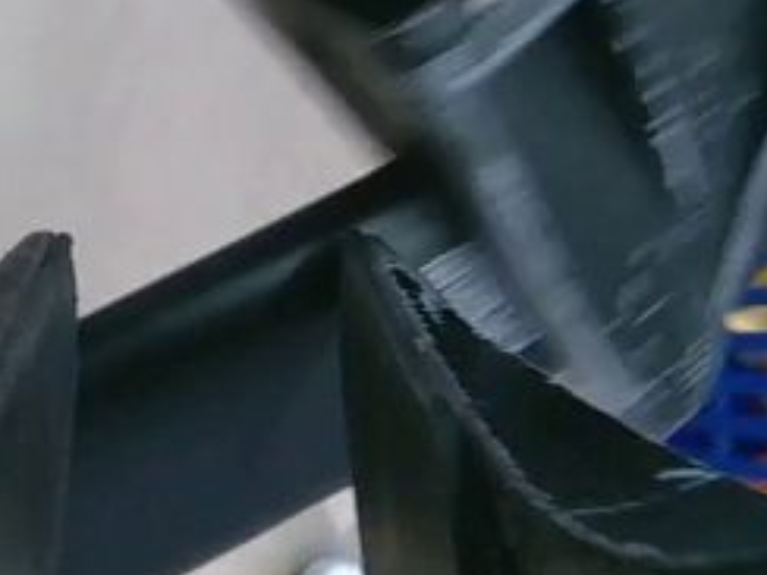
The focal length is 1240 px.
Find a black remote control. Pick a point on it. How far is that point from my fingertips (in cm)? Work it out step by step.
Where the fingertips would meet: at (208, 259), depth ≈ 14.9 cm
Black remote control: at (202, 422), depth ≈ 15.0 cm
Ahead = object depth - fingertip depth = 15.0 - 14.9 = 0.1 cm
Right of the fingertips ≈ -0.1 cm
Down from the fingertips ≈ 2.0 cm
Total distance = √(ahead² + right² + down²) = √(0.1² + (-0.1)² + 2.0²) = 2.0 cm
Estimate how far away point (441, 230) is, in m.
0.154
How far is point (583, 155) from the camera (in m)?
0.144
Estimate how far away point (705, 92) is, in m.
0.146
